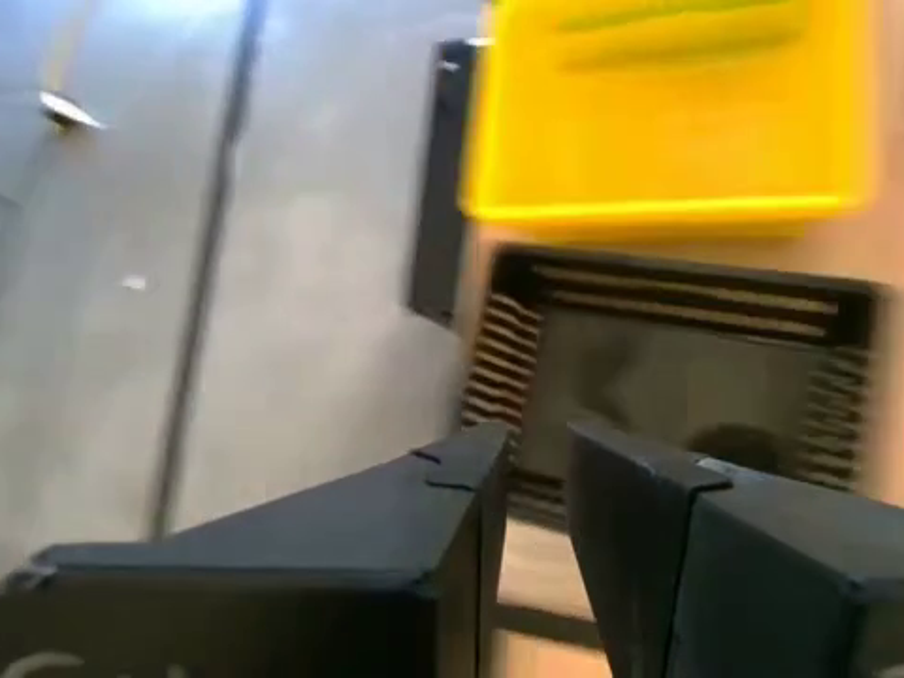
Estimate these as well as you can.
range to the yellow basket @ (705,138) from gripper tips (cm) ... 24.6
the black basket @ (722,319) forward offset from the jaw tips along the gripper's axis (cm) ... 15.9
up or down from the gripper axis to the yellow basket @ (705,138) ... up
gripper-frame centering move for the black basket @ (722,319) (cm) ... right: 9.6, then down: 2.6
